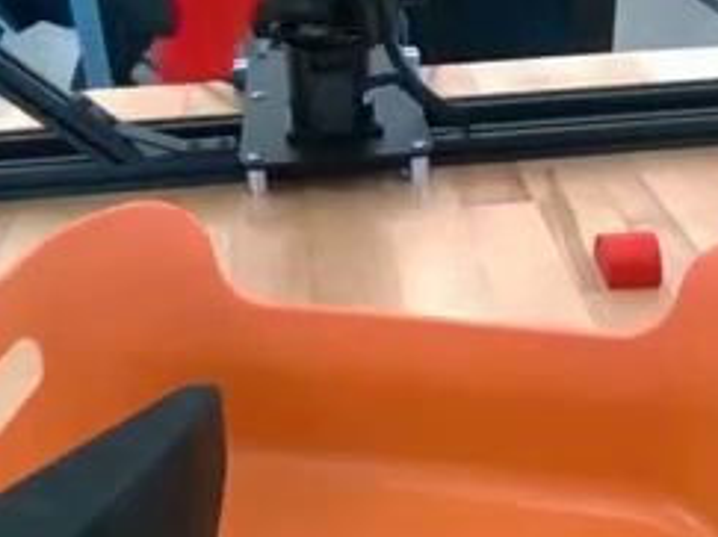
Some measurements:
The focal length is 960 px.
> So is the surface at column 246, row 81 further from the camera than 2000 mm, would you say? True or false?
false
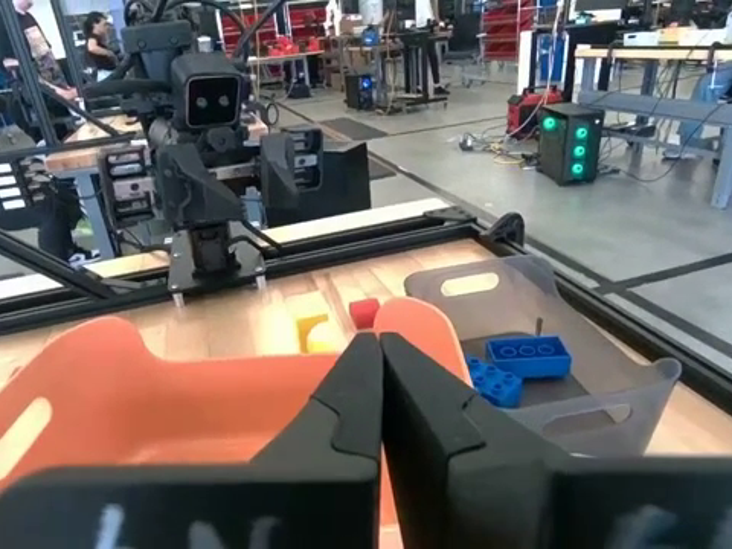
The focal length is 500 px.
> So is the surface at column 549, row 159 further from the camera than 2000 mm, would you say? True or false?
true
